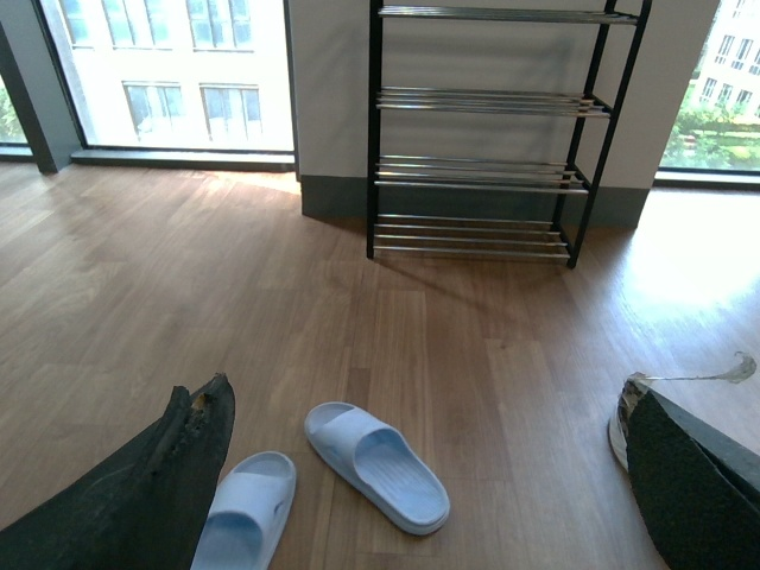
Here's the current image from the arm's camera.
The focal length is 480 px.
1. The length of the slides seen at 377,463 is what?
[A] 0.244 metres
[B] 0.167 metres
[A] 0.244 metres
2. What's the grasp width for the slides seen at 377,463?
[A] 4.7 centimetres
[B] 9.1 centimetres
[B] 9.1 centimetres
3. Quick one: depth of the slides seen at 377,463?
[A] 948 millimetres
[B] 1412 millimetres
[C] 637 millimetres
[C] 637 millimetres
